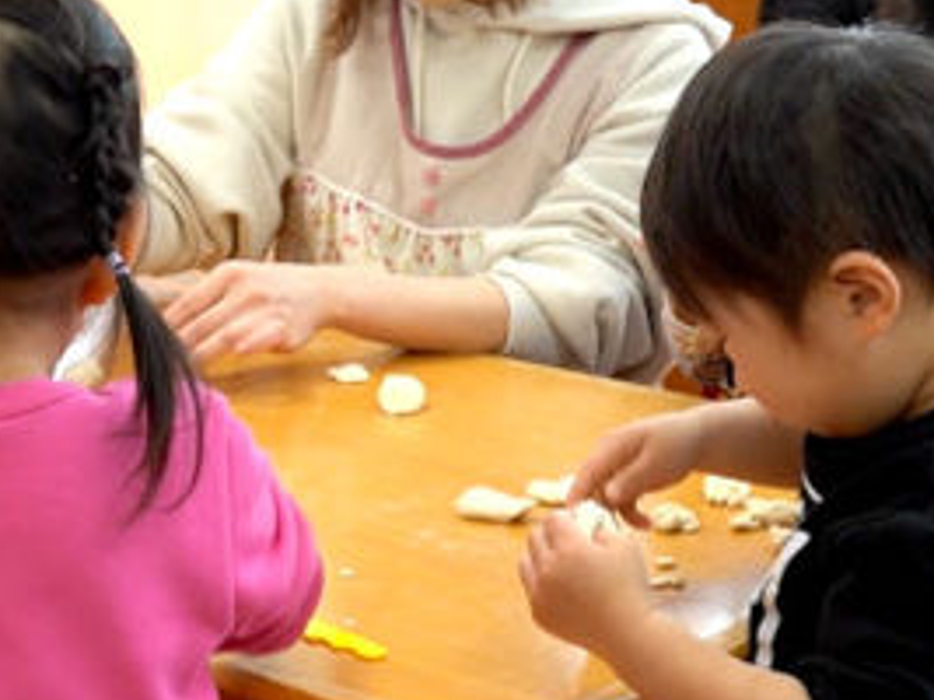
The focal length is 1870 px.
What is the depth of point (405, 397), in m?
1.491
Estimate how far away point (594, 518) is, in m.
1.194
